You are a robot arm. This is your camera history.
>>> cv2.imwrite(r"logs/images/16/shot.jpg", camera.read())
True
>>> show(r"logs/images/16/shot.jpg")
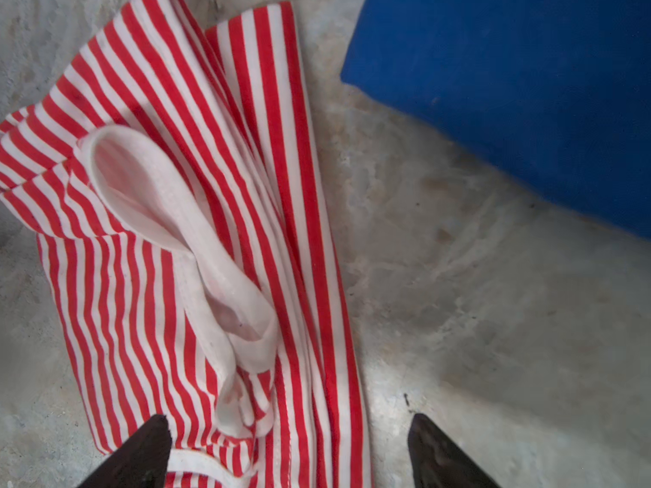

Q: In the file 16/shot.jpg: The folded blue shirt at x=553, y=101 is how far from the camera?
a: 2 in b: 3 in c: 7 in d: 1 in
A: b
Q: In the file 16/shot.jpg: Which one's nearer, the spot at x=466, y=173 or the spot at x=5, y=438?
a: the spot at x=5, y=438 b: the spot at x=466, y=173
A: b
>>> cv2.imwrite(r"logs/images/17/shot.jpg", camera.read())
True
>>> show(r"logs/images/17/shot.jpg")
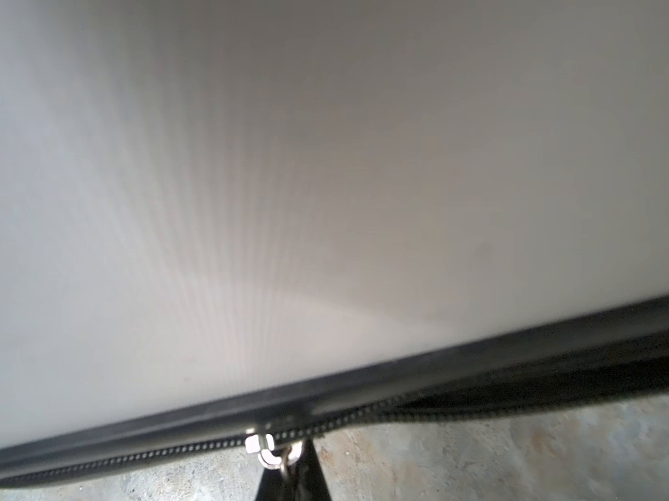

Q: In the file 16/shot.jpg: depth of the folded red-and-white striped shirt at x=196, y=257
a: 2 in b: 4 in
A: b
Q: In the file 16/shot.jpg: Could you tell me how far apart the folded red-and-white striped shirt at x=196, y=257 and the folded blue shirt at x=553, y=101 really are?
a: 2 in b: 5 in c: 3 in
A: b
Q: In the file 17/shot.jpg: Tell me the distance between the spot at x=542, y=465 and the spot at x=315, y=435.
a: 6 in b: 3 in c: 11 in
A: a
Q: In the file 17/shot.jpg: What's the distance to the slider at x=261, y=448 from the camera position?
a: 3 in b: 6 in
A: a
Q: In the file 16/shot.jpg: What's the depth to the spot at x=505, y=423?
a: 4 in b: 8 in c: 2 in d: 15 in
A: a
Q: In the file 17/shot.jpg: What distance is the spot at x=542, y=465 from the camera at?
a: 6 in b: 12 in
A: a
